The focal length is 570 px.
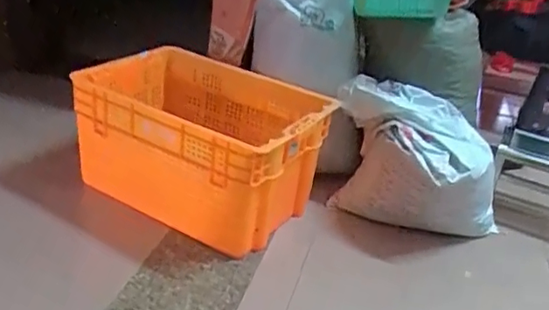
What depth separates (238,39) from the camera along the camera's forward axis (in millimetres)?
1854

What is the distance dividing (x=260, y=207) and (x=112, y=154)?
41.4 cm

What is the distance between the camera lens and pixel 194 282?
130.7 cm

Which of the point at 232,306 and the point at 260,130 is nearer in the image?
the point at 232,306

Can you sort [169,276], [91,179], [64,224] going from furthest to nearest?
[64,224] > [91,179] > [169,276]

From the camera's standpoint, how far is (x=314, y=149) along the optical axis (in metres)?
1.419

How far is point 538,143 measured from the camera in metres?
1.803

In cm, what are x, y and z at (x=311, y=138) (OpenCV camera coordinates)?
(9.0, -3.9, 136.8)

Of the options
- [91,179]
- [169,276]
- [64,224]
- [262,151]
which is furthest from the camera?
[64,224]

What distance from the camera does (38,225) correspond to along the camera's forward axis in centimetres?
180.6

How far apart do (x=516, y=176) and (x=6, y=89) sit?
1.683 meters

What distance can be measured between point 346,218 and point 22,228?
103.8 centimetres

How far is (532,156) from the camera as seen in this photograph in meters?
1.729

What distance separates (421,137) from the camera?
1513 millimetres

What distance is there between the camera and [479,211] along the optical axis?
60.32 inches

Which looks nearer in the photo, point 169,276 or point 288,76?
point 169,276

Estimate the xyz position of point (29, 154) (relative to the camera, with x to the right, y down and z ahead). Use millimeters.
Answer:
(-780, -1, 1797)

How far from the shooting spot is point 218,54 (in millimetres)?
1762

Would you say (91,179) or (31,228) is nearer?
(91,179)

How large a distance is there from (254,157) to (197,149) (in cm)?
15.1

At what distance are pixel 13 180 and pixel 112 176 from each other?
0.516 m

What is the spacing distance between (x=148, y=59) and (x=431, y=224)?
0.889 metres

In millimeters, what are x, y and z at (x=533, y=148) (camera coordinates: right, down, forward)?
(826, -21, 1802)
